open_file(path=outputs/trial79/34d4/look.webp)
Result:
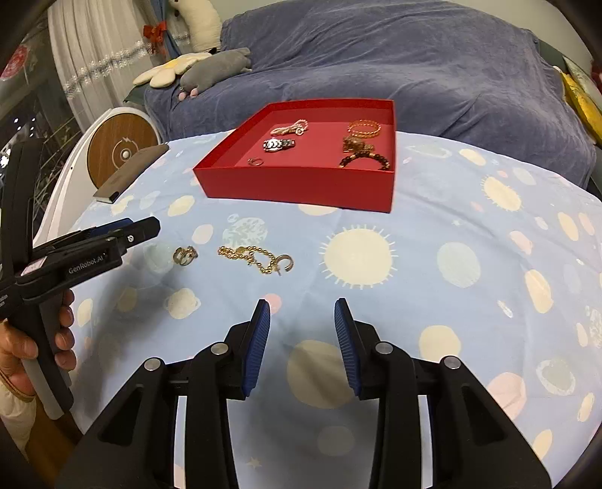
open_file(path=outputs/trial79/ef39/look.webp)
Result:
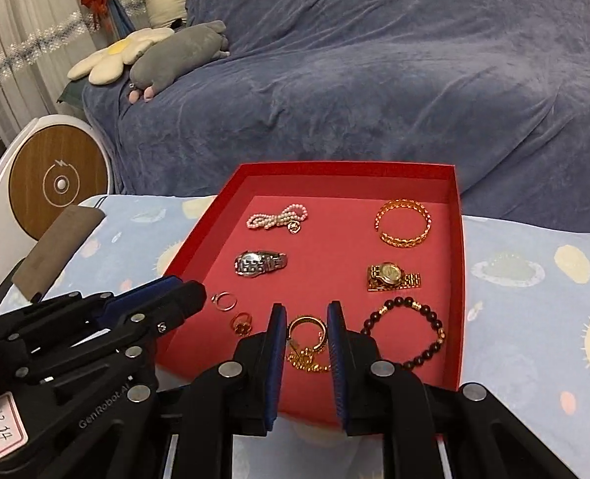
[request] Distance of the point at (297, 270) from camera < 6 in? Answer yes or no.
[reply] No.
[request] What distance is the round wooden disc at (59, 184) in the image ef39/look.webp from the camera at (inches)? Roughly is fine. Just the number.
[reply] 34
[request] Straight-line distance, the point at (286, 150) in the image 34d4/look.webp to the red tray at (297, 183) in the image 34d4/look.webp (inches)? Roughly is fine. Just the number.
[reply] 6
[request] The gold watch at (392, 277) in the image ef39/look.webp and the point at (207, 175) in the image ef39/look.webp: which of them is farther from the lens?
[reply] point at (207, 175) in the image ef39/look.webp
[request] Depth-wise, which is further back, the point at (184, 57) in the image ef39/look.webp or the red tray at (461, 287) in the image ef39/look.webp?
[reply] point at (184, 57) in the image ef39/look.webp
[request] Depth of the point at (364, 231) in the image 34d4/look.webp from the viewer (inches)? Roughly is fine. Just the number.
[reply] 9
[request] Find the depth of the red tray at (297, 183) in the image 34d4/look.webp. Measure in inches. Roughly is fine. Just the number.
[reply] 9
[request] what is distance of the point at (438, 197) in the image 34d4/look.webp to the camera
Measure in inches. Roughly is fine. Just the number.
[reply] 9
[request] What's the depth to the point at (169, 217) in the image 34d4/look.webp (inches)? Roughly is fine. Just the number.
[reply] 11
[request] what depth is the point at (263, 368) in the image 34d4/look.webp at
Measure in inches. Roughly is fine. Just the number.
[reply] 6
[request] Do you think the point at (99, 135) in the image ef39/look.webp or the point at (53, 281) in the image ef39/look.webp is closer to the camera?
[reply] point at (53, 281) in the image ef39/look.webp
